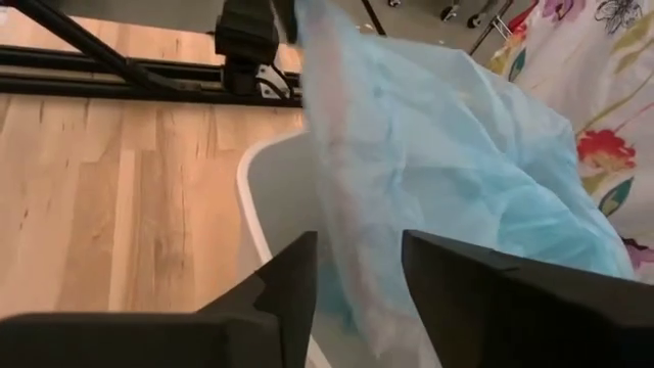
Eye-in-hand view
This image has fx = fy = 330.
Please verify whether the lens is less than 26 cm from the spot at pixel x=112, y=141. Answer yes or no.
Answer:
No.
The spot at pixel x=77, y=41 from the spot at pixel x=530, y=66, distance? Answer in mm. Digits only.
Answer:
1437
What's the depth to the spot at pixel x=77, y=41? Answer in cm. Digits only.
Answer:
41.5
